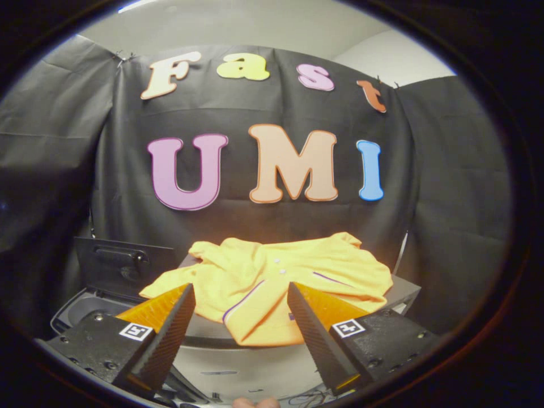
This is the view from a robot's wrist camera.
Which sits in front relative to the camera, point <362, 206> or point <168, 236>? Point <168, 236>
What's the range from the camera to point <344, 183>? Say it as you would aloud. Sixty-eight centimetres
Distance from camera: which is greater, point <355, 135> or point <177, 135>? Point <355, 135>
Could you work out the distance between point <254, 94> and point <168, 236>? Say it as you would aloud. Seventy centimetres
How far are point <362, 206> and point <177, 135> from each other? Say it as you would aloud. Seventy-seven centimetres
For this image, determine the depth of point <254, 93>. Say it as you would aloud. Fifty-nine centimetres
